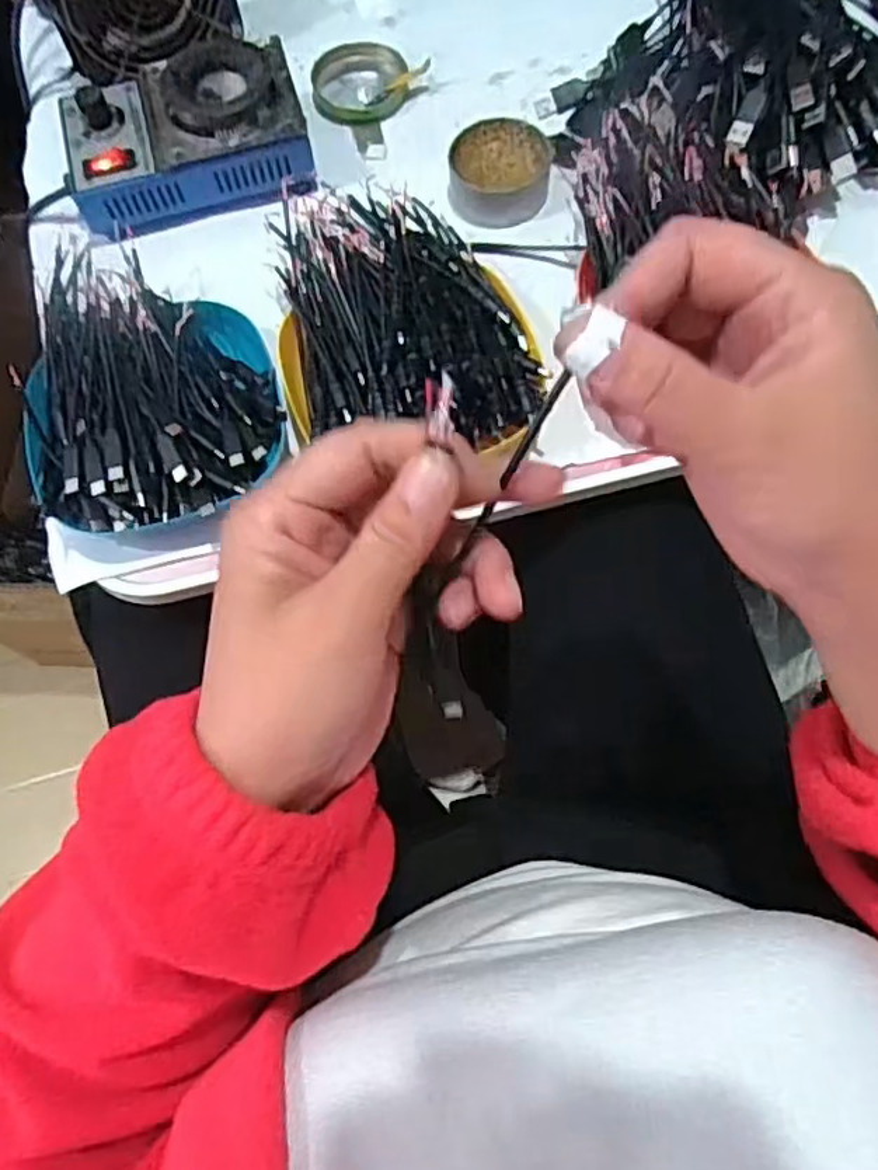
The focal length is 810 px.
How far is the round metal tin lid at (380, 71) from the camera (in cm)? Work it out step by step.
Endpoints: (311, 71), (407, 71)
Physical size ≈ 6.7 cm
Apparent size = 407 − 311 = 96 px
Depth = focal length × physical size ÷ apparent size = 810 × 6.7 ÷ 96 = 56.5 cm
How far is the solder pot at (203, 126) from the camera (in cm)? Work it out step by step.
Endpoints: (67, 173), (304, 113)
Physical size ≈ 15.3 cm
Apparent size = √((304 − 67)² + (173 − 113)²) = 244 px
Depth = focal length × physical size ÷ apparent size = 810 × 15.3 ÷ 244 = 50.8 cm
